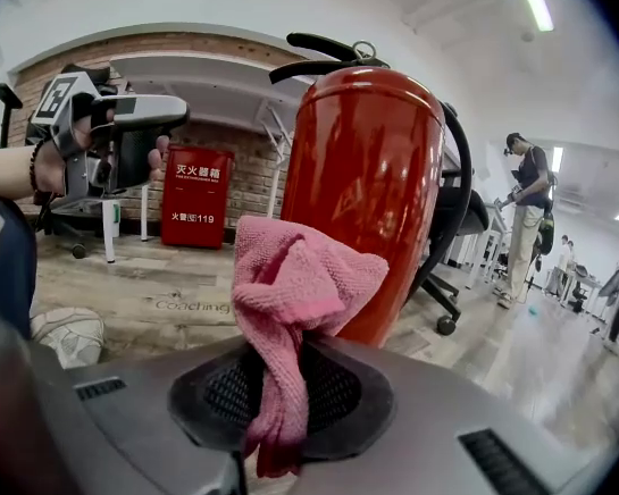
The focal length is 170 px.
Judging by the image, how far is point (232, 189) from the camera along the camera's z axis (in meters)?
0.967

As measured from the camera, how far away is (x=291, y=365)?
0.078 m

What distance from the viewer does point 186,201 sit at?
2.353 feet

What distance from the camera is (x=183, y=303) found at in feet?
1.258

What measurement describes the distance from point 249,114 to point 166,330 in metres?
0.926

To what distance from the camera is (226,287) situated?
525mm

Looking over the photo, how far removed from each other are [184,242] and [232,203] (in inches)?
15.03

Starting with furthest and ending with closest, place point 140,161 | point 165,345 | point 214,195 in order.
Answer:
point 214,195
point 165,345
point 140,161

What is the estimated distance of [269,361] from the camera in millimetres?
77

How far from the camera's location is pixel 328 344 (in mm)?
84

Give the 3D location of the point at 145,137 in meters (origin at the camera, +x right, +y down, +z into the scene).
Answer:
(-0.168, -0.118, 0.113)

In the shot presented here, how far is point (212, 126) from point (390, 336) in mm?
1318

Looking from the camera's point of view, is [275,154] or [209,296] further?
[275,154]

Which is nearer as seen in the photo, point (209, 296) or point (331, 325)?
point (331, 325)

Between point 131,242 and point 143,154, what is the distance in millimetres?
934

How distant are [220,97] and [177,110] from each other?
0.656 meters

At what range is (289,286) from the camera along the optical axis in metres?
0.082

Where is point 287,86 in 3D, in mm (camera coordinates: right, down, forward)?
(-58, -566, 469)

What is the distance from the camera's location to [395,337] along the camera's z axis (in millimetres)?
455

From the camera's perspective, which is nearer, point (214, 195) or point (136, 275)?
point (136, 275)

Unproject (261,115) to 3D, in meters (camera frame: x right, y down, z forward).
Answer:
(-0.207, -0.625, 0.666)

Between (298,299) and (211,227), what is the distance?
2.929 ft

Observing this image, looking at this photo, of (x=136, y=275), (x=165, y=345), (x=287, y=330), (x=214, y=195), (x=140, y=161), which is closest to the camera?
(x=287, y=330)
